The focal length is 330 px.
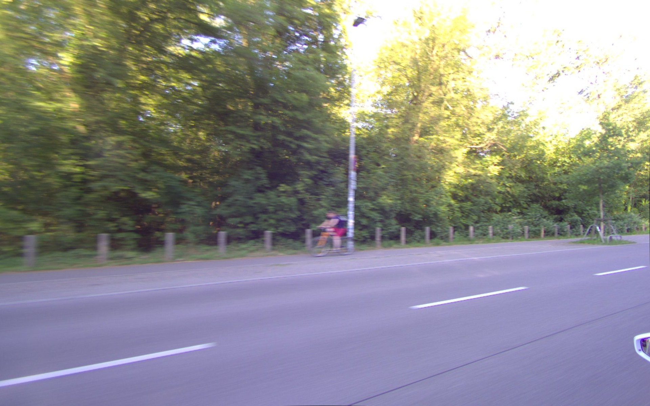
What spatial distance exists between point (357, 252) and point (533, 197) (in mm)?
20810

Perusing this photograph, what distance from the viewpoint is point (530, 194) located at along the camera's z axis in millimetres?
24522

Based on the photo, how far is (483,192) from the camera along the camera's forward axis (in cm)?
1901

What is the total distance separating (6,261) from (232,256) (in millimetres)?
5968

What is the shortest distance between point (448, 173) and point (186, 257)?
41.0ft

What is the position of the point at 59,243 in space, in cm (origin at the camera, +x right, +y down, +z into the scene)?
(-871, 117, 1080)

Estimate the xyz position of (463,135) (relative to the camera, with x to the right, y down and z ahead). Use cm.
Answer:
(886, -438, 2173)

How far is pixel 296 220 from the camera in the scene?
14.4 metres

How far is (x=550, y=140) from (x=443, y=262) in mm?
21242

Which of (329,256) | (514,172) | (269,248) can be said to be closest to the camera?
(329,256)

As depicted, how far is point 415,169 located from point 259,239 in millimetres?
7936

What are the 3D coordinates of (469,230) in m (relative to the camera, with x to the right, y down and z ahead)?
(7.43, 1.29, 17.49)

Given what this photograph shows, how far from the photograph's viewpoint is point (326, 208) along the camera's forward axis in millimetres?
14329

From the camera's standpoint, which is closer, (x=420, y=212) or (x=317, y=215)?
(x=317, y=215)

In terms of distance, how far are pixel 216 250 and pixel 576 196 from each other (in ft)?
63.9

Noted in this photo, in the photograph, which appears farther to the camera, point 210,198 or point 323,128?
point 210,198

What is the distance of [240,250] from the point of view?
11.3 metres

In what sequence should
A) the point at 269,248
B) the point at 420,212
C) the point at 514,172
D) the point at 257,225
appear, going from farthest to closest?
the point at 514,172 → the point at 420,212 → the point at 257,225 → the point at 269,248

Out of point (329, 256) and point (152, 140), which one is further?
point (152, 140)

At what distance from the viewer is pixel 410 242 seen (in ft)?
49.5

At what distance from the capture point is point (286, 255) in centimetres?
1079

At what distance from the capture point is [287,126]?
12258mm

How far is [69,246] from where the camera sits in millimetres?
11048
